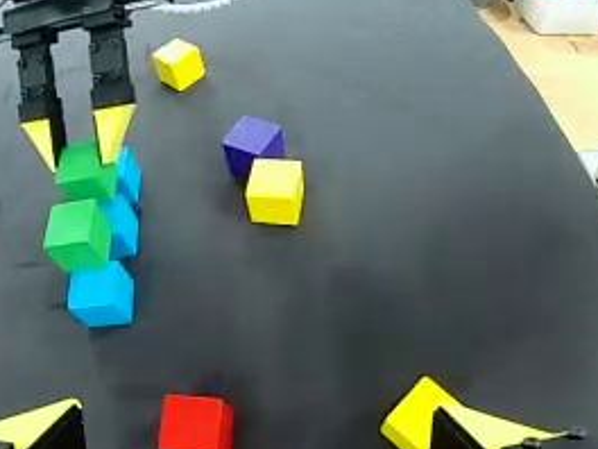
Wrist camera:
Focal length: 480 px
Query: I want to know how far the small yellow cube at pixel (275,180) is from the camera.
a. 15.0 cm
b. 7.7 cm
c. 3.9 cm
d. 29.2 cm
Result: d
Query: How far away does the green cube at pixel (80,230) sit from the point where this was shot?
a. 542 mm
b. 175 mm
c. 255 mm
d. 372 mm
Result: c
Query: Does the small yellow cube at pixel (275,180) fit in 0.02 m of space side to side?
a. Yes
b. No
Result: b
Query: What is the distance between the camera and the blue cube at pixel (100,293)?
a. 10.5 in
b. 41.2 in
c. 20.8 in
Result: a
